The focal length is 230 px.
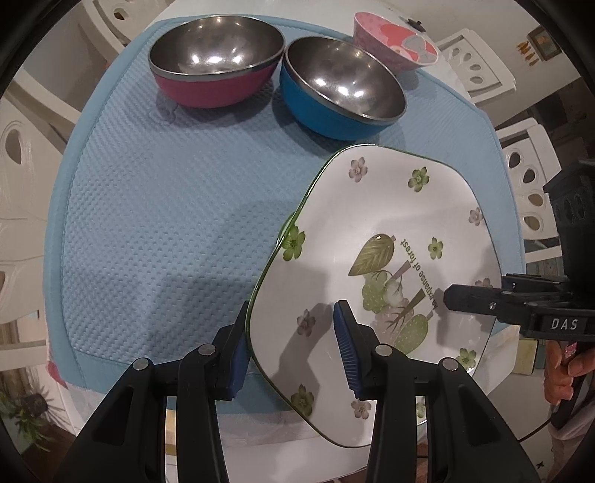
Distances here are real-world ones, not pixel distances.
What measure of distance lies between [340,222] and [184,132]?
155mm

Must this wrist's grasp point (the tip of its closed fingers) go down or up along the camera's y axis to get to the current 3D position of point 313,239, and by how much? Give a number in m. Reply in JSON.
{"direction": "up", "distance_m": 0.038}

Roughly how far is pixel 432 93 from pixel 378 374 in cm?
43.6

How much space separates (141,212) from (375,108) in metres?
0.23

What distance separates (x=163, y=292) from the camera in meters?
0.14

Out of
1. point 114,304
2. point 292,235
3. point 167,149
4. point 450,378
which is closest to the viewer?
point 450,378

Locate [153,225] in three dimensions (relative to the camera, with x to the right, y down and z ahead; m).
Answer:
(-0.108, -0.016, 0.148)

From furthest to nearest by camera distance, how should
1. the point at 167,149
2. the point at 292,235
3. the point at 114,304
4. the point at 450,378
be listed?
1. the point at 167,149
2. the point at 114,304
3. the point at 292,235
4. the point at 450,378

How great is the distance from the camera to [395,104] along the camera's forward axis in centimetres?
16.4

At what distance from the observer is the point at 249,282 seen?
16.1cm

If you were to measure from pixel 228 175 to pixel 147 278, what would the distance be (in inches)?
4.00

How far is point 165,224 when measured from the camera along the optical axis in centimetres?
15.1

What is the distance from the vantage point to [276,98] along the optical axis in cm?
19.1

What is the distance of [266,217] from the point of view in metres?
0.17

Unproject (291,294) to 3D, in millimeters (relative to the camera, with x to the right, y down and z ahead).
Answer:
(-2, 23, 107)

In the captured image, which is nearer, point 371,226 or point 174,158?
point 371,226

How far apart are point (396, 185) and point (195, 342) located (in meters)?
0.18

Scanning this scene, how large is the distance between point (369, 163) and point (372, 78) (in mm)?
135

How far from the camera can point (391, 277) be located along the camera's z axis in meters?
0.14

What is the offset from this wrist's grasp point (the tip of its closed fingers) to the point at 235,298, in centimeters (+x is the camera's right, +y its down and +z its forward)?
(-4.3, 0.3, 2.6)

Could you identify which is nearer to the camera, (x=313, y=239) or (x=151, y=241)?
(x=313, y=239)

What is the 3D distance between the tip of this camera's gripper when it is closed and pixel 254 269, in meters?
0.05

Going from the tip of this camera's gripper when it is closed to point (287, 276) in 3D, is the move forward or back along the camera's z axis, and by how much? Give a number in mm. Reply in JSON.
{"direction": "back", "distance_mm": 25}

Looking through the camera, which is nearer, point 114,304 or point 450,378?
point 450,378

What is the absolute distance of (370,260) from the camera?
0.441ft

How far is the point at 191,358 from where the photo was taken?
0.07 m

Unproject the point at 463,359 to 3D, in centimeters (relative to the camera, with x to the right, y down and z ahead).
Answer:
(12.7, 8.5, 12.0)
